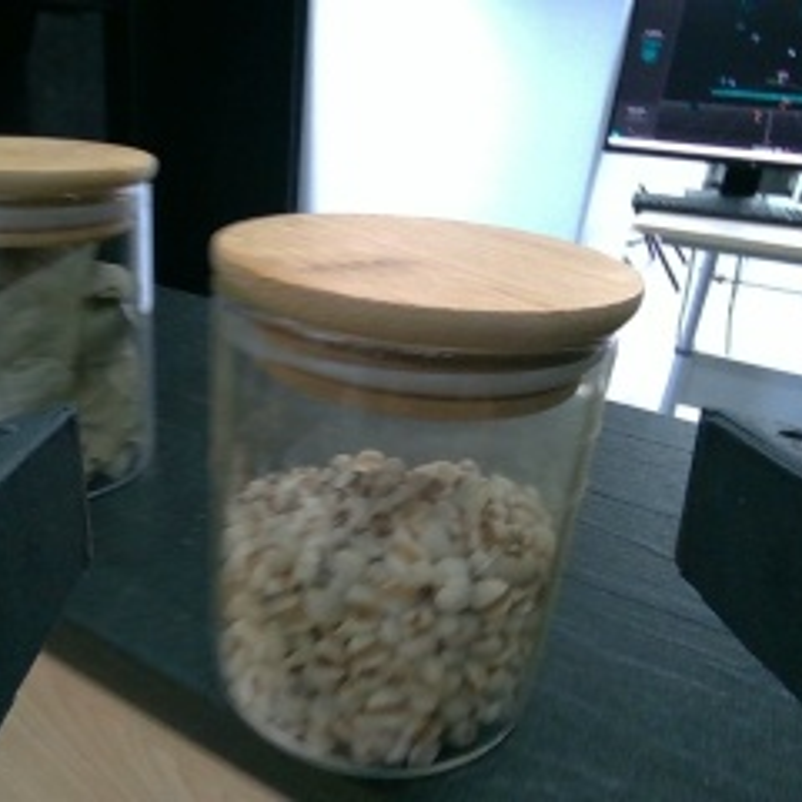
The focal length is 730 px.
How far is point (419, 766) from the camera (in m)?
0.120
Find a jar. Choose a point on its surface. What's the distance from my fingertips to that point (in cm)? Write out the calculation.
Where the fingertips would meet: pixel (376, 442), depth ≈ 11.2 cm
Jar: pixel (416, 342), depth ≈ 9.2 cm
Ahead = object depth - fingertip depth = 9.2 - 11.2 = -2.0 cm
Right of the fingertips ≈ 0.4 cm
Down from the fingertips ≈ -1.4 cm
Straight-line distance = √(ahead² + right² + down²) = √((-2.0)² + 0.4² + (-1.4)²) = 2.5 cm
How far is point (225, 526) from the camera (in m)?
0.123
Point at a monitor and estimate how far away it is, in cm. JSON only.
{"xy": [796, 85], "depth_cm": 144.2}
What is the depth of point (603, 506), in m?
0.204
